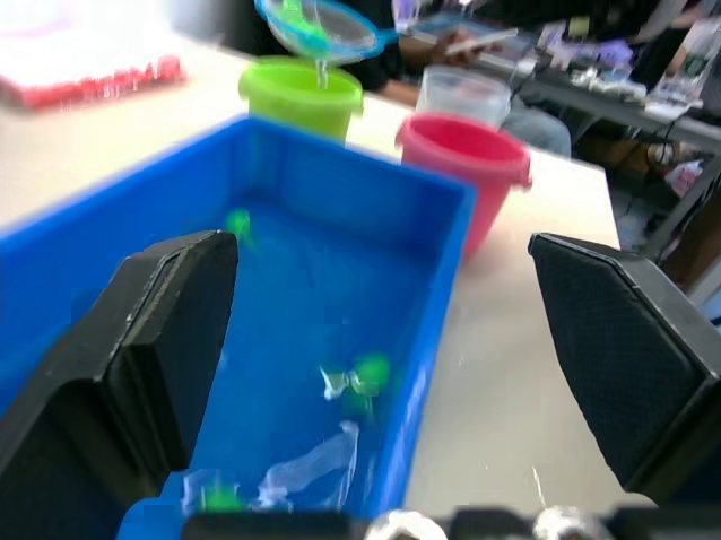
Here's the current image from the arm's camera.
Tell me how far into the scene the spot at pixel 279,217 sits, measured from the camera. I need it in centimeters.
36.8 cm
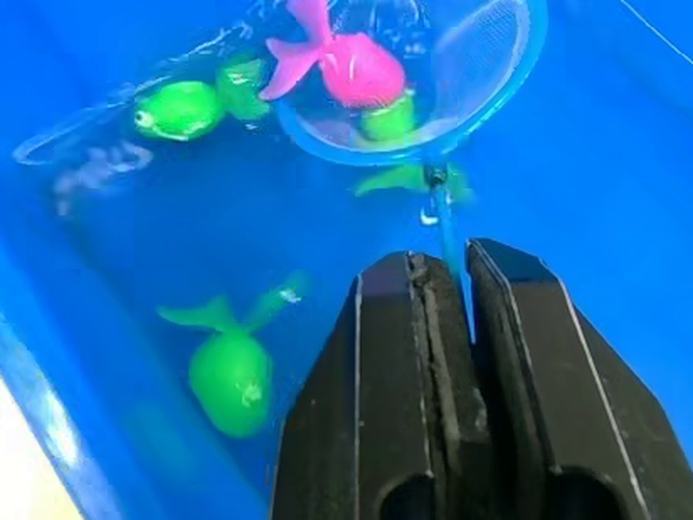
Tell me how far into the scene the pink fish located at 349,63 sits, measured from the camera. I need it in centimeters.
16.6 cm
